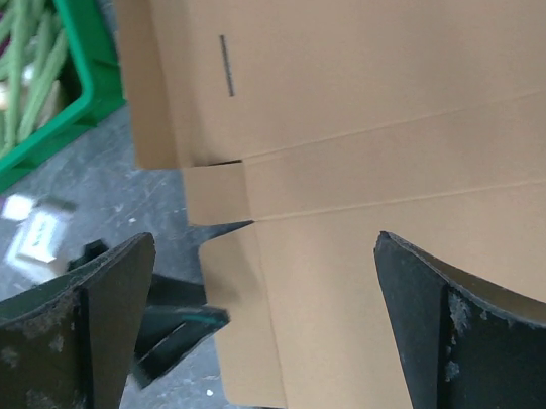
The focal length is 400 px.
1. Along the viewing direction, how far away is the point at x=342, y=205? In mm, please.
336 mm
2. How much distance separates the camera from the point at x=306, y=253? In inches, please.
13.9 in
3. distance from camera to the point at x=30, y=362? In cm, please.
7.3 cm
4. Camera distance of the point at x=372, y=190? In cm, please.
32.4 cm
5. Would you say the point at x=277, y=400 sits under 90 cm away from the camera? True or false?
true
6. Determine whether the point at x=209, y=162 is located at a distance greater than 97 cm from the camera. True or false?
false
